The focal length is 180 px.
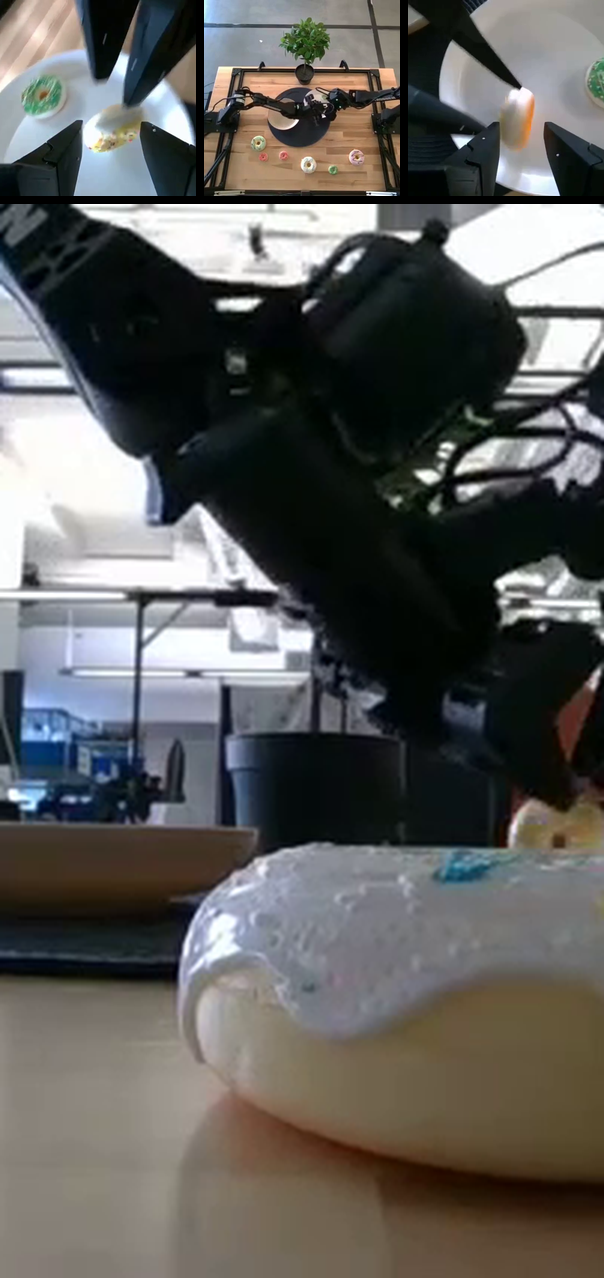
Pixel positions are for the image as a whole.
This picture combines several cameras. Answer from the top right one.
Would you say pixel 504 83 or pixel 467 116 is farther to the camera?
pixel 504 83

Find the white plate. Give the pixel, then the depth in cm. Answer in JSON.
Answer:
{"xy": [559, 32], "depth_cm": 18.1}

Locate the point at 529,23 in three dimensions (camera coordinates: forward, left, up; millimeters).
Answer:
(189, -25, 80)

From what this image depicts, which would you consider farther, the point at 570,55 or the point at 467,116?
the point at 570,55

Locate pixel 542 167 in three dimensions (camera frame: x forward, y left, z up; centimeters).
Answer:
(14.2, -3.0, -5.6)

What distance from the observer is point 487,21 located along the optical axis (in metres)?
0.19

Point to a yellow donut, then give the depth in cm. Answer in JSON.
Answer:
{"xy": [517, 117], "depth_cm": 12.1}

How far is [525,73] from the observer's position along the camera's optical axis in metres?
0.18

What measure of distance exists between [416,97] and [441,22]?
0.05 meters

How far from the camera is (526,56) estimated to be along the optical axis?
0.18 meters

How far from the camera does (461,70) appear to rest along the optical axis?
183mm

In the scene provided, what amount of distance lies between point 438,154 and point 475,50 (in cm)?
12.5

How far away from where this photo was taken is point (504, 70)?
108mm

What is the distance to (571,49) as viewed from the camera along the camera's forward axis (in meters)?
0.17

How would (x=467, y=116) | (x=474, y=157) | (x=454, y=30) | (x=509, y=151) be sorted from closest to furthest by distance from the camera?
(x=474, y=157)
(x=454, y=30)
(x=467, y=116)
(x=509, y=151)

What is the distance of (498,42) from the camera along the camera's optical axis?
7.43 inches

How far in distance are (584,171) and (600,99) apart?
103mm

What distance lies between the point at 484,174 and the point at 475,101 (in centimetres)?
11.5

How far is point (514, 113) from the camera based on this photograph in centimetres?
12.2
